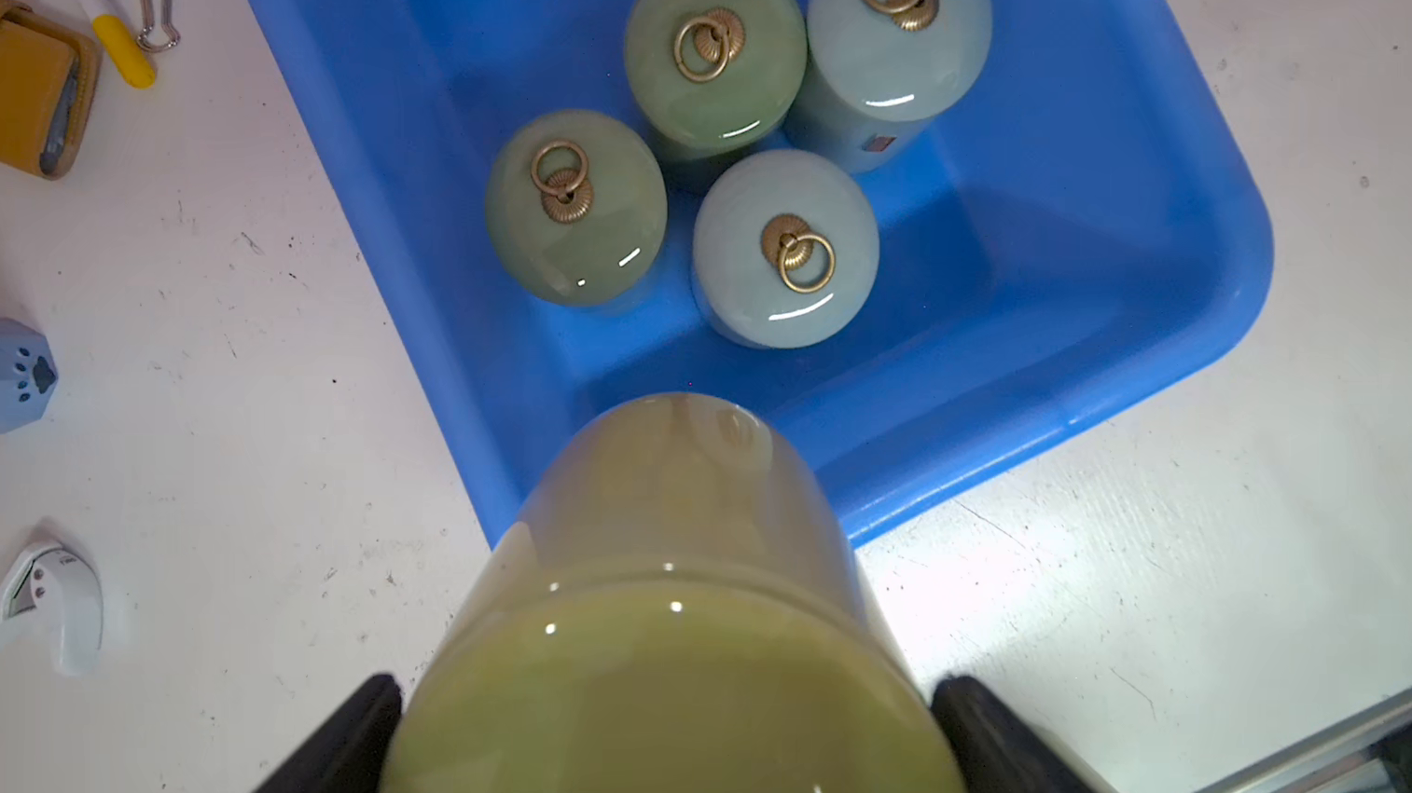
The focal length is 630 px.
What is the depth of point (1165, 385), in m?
0.229
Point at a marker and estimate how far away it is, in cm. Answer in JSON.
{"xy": [117, 39], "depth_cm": 34.8}
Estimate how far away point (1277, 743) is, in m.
0.348
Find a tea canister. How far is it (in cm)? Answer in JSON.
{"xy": [901, 1], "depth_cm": 25.3}
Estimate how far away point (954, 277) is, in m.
0.351
